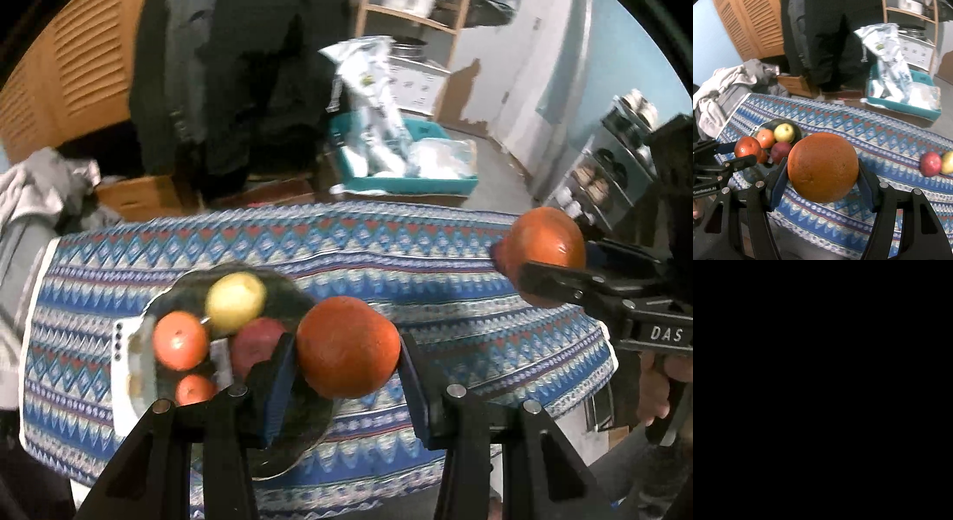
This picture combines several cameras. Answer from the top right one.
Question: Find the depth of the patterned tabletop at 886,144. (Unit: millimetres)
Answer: 321

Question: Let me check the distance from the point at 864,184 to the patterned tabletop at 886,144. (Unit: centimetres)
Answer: 29

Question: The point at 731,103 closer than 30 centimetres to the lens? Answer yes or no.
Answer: no

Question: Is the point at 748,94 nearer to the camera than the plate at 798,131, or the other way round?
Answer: plate at 798,131

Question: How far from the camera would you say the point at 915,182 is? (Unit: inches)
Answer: 10

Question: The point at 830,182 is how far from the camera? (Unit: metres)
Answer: 0.08

